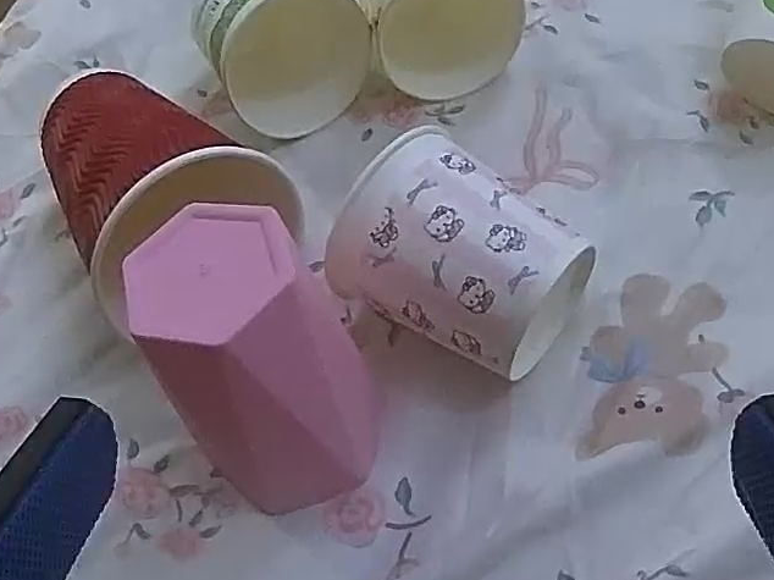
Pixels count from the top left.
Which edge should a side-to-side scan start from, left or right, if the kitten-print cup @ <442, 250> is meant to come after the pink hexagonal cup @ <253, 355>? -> Left.
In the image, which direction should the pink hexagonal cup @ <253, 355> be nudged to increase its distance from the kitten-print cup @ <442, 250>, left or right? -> Left.
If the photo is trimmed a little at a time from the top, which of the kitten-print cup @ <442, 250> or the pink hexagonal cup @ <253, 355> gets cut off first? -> The kitten-print cup.
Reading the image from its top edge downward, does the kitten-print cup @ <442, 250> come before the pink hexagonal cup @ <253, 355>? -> Yes.
